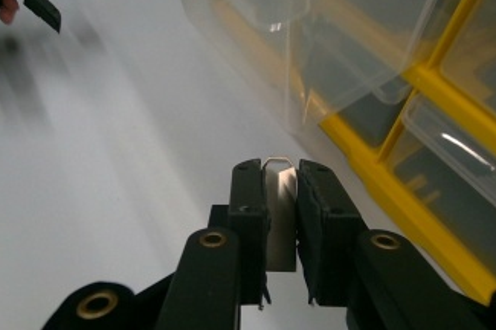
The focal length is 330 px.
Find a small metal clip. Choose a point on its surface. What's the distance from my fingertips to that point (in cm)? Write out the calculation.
Where the fingertips would meet: at (272, 181), depth ~ 11.2 cm
Small metal clip: at (278, 208), depth ~ 9.1 cm
Ahead = object depth - fingertip depth = 9.1 - 11.2 = -2.1 cm
Right of the fingertips ~ 0.0 cm
Down from the fingertips ~ 0.6 cm
Straight-line distance = sqrt(ahead**2 + right**2 + down**2) = sqrt((-2.1)**2 + 0.0**2 + 0.6**2) = 2.2 cm
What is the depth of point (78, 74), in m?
0.356
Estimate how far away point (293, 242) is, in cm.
8.9
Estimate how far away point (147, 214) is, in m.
0.269
